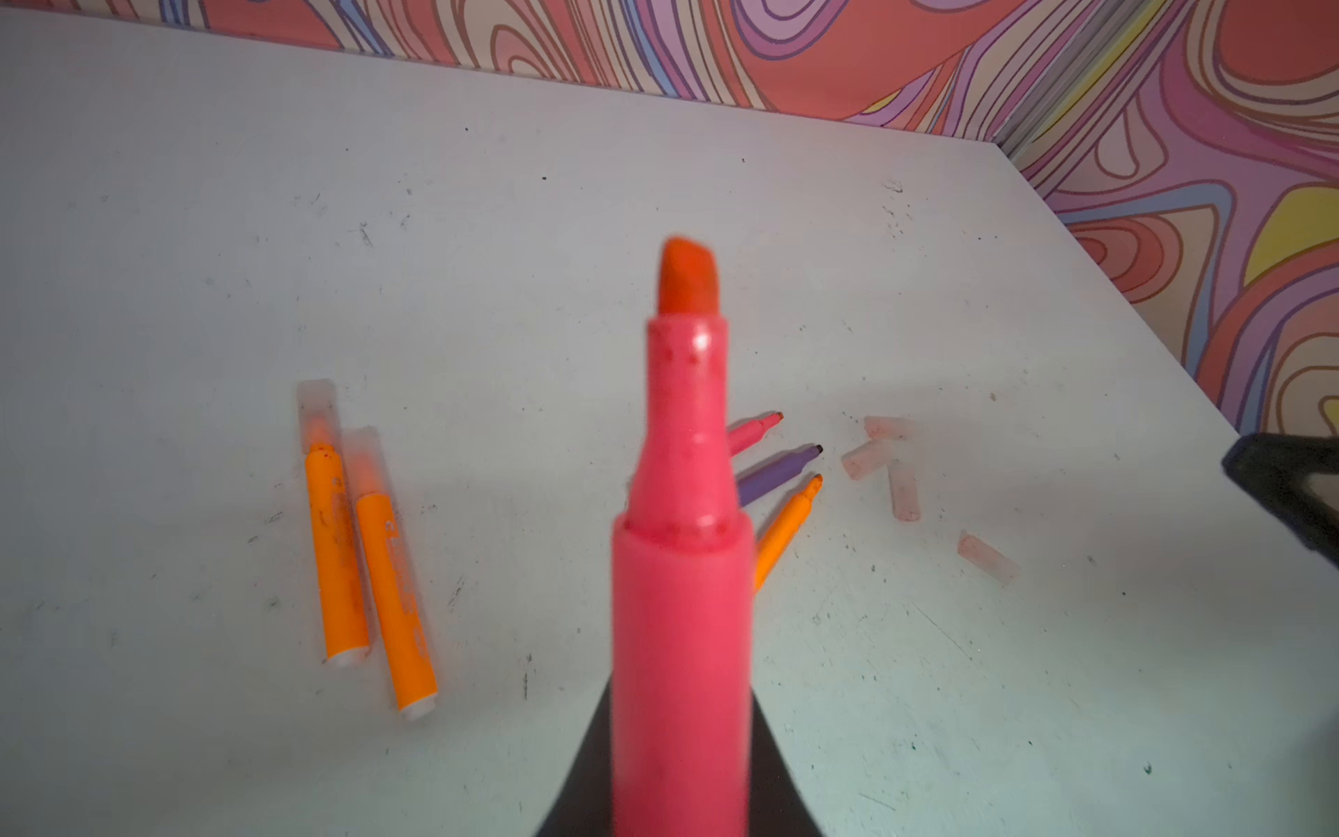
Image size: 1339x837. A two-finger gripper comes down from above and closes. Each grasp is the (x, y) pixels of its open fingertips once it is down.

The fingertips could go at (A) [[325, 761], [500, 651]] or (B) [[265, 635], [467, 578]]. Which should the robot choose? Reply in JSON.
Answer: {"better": "B", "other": "off_balance"}

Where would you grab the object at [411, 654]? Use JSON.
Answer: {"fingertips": [[292, 562], [421, 516]]}

